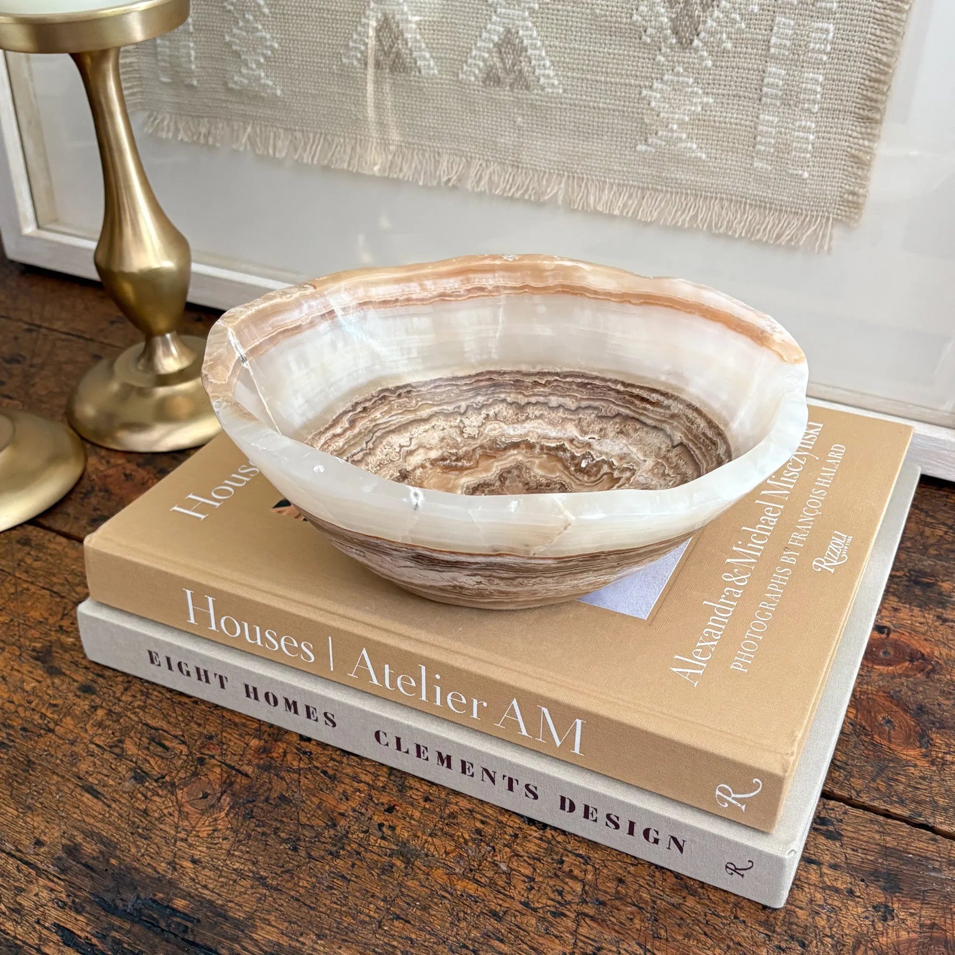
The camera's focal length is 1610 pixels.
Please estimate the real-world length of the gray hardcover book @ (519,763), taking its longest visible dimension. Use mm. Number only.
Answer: 299
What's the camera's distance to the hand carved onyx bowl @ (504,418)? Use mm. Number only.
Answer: 724
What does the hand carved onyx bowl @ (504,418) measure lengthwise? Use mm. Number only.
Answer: 255
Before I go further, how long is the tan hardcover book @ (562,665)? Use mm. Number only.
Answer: 303
